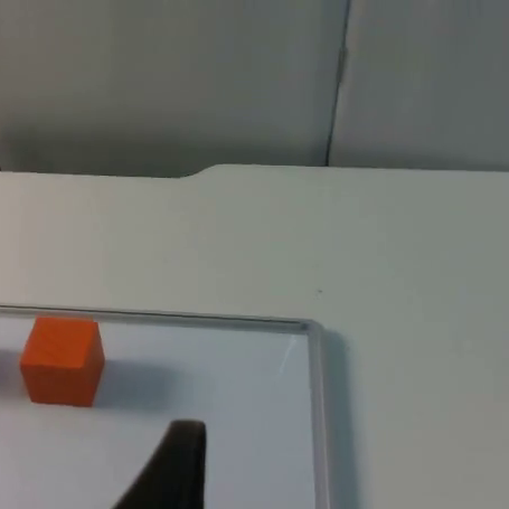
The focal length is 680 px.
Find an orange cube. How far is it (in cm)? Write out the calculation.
Pixel: (63, 355)
Edges: (58, 403), (65, 318)
Size in the image = sqrt((65 - 58)^2 + (403 - 318)^2) = 85 px
True size ≈ 6.8 cm
Depth = focal length * true size / size in the image = 680 * 6.8 / 85 = 54.4 cm
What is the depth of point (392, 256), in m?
0.667
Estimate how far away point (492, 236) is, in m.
0.689
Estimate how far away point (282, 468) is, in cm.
50.9
